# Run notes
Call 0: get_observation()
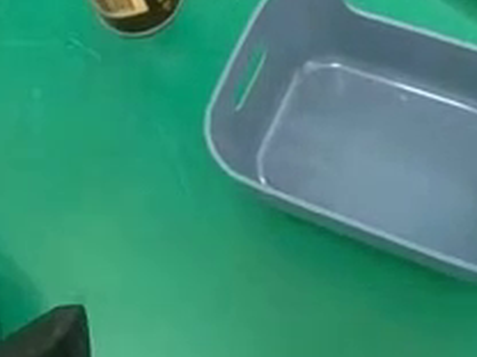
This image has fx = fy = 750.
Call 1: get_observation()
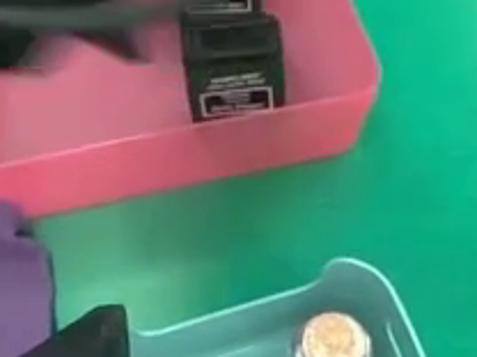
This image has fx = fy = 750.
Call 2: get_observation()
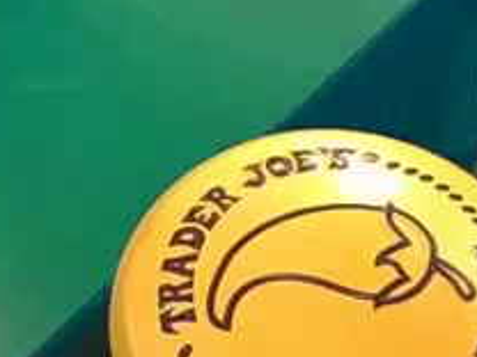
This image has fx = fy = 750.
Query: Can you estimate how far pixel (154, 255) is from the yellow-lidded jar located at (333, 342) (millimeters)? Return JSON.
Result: {"value_mm": 22}
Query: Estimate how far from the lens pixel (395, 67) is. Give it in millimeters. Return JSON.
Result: {"value_mm": 177}
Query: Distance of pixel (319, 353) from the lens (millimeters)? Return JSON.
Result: {"value_mm": 74}
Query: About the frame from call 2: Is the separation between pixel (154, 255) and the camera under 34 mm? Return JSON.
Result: {"value": false}
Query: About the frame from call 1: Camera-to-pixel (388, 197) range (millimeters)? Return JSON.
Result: {"value_mm": 464}
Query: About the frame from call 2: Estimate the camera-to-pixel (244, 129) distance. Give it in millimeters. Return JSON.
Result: {"value_mm": 242}
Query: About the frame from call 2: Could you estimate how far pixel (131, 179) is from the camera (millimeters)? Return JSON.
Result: {"value_mm": 235}
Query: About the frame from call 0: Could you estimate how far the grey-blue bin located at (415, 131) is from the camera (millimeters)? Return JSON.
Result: {"value_mm": 360}
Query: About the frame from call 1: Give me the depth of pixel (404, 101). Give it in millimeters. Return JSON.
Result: {"value_mm": 506}
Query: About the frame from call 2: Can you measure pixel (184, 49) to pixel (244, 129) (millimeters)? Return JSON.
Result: {"value_mm": 42}
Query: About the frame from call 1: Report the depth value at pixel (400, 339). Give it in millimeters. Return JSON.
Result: {"value_mm": 363}
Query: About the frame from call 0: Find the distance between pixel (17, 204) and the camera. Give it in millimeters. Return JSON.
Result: {"value_mm": 388}
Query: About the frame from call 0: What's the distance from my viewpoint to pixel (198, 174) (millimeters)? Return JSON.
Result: {"value_mm": 377}
